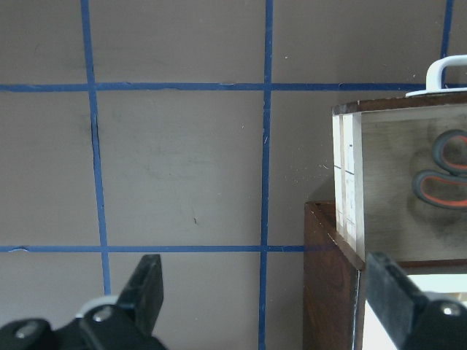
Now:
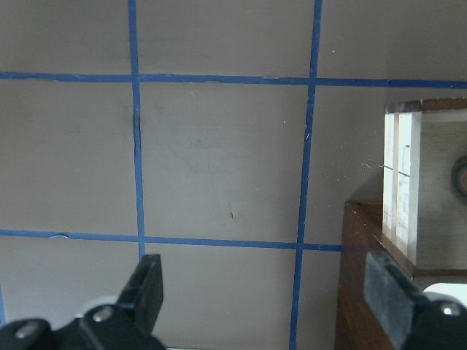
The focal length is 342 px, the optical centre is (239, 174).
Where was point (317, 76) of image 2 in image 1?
[272, 81]
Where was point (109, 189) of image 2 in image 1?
[69, 200]
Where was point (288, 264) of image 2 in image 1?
[253, 267]
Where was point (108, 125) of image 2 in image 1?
[65, 134]
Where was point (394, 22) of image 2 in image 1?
[342, 29]
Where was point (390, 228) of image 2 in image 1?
[342, 226]
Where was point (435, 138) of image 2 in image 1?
[380, 138]
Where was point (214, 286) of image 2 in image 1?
[180, 293]
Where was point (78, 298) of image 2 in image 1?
[41, 313]
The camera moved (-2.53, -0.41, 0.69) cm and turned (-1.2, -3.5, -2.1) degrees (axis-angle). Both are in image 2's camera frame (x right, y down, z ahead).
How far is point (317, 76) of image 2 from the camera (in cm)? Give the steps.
In image 1: (272, 81)
Lens distortion: small
Without the rotation = (272, 81) rotated by (1.2, 3.5, 2.1) degrees = (297, 74)
Disparity in x = 297 - 317 = -20 px
Pixels from centre = 297 - 239 = 58 px
Depth = (focal length · move right - pixels from centre · move ahead) / disparity = (342 · (-2.53) - 58 · 0.69) / (-20) = (-865.26 - 40.02) / (-20) = -905.28 / (-20) = 45.3 cm
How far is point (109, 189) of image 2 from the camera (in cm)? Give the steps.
In image 1: (69, 200)
Lens distortion: small
Without the rotation = (69, 200) rotated by (1.2, 3.5, 2.1) degrees = (94, 186)
Disparity in x = 94 - 109 = -15 px
Pixels from centre = 94 - 239 = -145 px
Depth = (focal length · move right - pixels from centre · move ahead) / disparity = (342 · (-2.53) - (-145) · 0.69) / (-15) = (-865.26 - (-100.05)) / (-15) = -765.21 / (-15) = 51.0 cm
